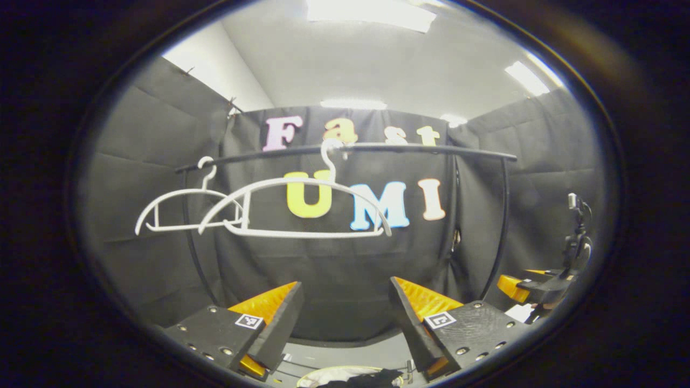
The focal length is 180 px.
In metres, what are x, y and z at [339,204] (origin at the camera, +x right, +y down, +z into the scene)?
(-0.009, 0.020, 0.316)

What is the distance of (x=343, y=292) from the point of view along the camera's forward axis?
30.2 cm

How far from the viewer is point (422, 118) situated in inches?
13.88

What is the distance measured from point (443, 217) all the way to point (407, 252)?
0.108 m

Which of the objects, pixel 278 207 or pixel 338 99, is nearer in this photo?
pixel 278 207

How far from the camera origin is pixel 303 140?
1.096ft

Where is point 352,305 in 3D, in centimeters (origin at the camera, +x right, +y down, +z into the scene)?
(1.9, 27.0, 30.1)

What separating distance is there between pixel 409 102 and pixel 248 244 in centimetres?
136.2

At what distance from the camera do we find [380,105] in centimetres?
114.3

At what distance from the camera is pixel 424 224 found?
0.305 m

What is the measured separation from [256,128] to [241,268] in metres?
0.357

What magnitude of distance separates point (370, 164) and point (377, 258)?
8.08 inches

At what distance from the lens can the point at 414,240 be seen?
0.304 m

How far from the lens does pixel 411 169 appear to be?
1.052ft

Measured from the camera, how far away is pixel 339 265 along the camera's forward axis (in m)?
0.303

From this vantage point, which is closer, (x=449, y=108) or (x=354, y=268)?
(x=354, y=268)

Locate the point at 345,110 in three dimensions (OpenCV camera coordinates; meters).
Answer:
(0.003, -0.214, 0.339)

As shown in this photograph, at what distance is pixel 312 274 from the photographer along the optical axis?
0.992ft

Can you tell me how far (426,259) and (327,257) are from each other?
0.201 meters

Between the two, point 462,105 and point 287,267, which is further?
point 462,105

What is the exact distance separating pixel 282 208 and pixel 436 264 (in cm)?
34.9
